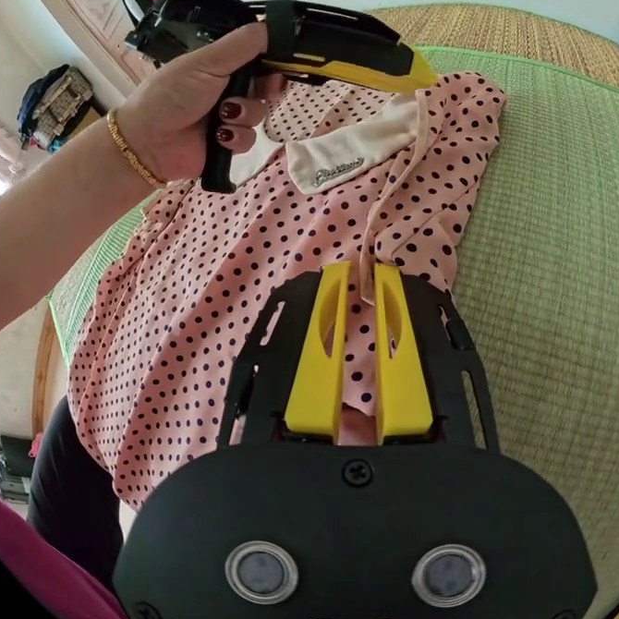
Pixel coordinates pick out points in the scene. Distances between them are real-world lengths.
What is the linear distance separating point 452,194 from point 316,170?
14.1 cm

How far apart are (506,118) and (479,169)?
9.3 cm

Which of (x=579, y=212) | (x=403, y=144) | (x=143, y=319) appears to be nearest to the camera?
(x=579, y=212)

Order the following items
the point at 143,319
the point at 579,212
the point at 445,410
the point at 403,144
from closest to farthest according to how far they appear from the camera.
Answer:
the point at 445,410, the point at 579,212, the point at 403,144, the point at 143,319

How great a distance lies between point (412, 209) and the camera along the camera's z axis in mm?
176

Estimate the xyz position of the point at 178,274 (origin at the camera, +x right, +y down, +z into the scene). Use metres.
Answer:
(-0.155, -0.036, 0.288)

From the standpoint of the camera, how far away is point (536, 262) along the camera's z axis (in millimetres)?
136

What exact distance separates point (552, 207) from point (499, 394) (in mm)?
155

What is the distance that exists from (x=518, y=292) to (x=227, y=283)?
24.7 centimetres

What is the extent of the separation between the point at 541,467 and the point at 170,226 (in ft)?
1.498

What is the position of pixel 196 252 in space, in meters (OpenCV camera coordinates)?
(-0.135, -0.062, 0.290)

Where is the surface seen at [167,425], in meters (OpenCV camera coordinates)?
(-0.154, 0.124, 0.247)

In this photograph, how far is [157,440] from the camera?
24.4 cm

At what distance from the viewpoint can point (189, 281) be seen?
0.901ft

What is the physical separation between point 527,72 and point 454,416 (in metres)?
0.409

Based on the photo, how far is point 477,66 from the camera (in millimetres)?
189

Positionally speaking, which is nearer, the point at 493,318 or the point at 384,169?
the point at 493,318

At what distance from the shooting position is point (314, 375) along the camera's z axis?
7.5cm

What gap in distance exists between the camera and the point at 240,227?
26.2cm

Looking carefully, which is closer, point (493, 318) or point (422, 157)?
point (493, 318)

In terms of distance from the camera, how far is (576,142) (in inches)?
4.90

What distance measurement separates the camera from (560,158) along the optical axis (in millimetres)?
134
